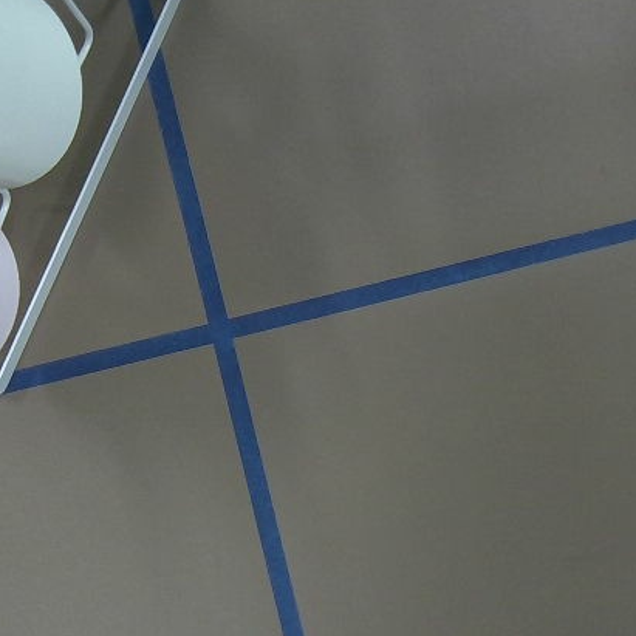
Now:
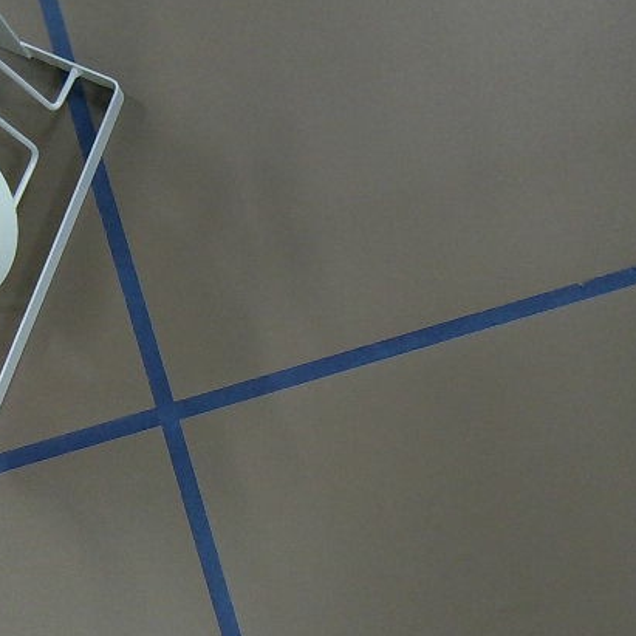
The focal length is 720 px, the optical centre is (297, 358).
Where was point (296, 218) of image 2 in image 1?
[369, 126]
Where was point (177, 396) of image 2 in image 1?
[231, 314]
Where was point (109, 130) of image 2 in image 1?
[170, 15]
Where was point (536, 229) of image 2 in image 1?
[627, 152]
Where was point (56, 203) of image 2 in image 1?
[108, 95]
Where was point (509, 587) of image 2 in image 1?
[578, 534]
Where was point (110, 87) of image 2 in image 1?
out of view
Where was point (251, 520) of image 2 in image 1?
[305, 450]
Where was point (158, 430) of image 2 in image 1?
[209, 349]
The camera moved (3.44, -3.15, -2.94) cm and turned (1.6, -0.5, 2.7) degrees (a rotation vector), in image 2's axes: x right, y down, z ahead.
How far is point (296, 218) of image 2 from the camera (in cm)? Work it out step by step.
Same point in image 1: (369, 126)
Lens distortion: small
Corrected for the turn = (369, 126) rotated by (-1.6, 0.5, -2.7) degrees = (364, 145)
Parallax in y = 145 - 218 = -73 px
Pixels from centre = 145 - 358 = -213 px
Depth = (focal length × move down - pixels from centre × move ahead) / parallax = (720 × (-3.15) - (-213) × (-2.94)) / (-73) = (-2268 - 626.22) / (-73) = -2894.22 / (-73) = 39.6 cm
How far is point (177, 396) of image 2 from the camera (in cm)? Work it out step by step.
Same point in image 1: (231, 314)
Lens distortion: small
Corrected for the turn = (231, 314) rotated by (-1.6, 0.5, -2.7) degrees = (236, 337)
Parallax in x = 236 - 177 = 59 px
Pixels from centre = 236 - 297 = -61 px
Depth = (focal length × move right - pixels from centre × move ahead) / parallax = (720 × 3.44 - (-61) × (-2.94)) / 59 = (2476.8 - 179.34) / 59 = 2297.46 / 59 = 38.9 cm
